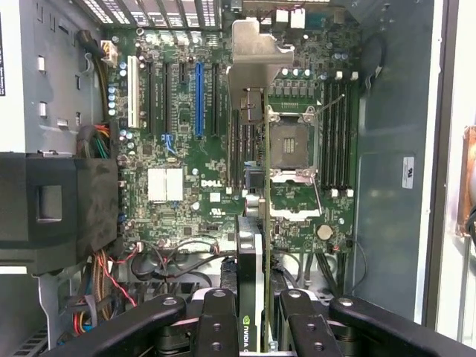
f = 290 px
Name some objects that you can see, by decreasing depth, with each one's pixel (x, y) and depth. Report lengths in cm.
- black memory slot: [325, 160]; 38.2 cm
- black memory slot: [344, 146]; 38.2 cm
- black memory slot: [332, 111]; 37.8 cm
- green motherboard: [187, 155]; 37.7 cm
- black memory slot: [340, 105]; 37.7 cm
- black memory slot: [252, 131]; 37.6 cm
- black memory slot: [230, 142]; 37.6 cm
- black memory slot: [235, 139]; 37.5 cm
- black memory slot: [244, 130]; 37.5 cm
- black memory slot: [242, 129]; 37.5 cm
- black memory slot: [349, 88]; 37.4 cm
- blue expansion slot: [199, 119]; 37.2 cm
- black memory slot: [216, 87]; 37.0 cm
- black memory slot: [152, 119]; 36.9 cm
- black memory slot: [166, 76]; 36.8 cm
- white expansion slot: [132, 62]; 35.5 cm

